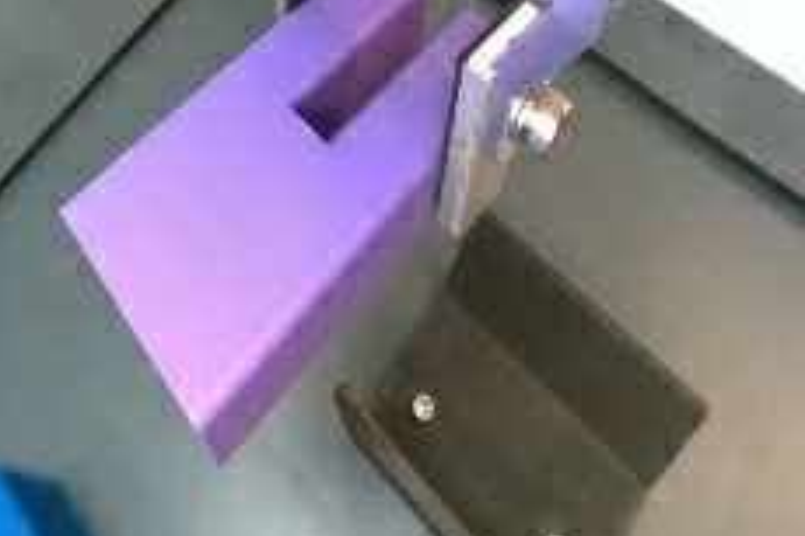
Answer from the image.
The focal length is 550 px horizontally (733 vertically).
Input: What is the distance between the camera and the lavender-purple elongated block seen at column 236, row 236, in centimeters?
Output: 12.0 cm.
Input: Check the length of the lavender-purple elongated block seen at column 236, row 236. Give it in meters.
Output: 0.105 m.
